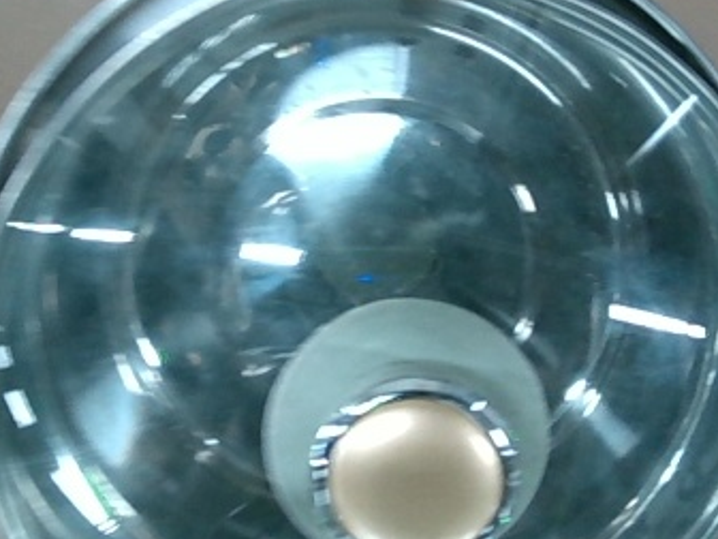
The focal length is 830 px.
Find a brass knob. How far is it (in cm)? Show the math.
Position in the image: (417, 480)
Endpoints: (352, 537), (480, 424)
Span in pixels = √((480 - 352)² + (537 - 424)²) = 171 px
Physical span ≈ 3.7 cm
Depth = focal length · physical span / span in pixels = 830 · 3.7 / 171 = 18.0 cm
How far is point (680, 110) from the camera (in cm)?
22.3
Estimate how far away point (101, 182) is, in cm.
23.7
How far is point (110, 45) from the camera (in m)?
0.22
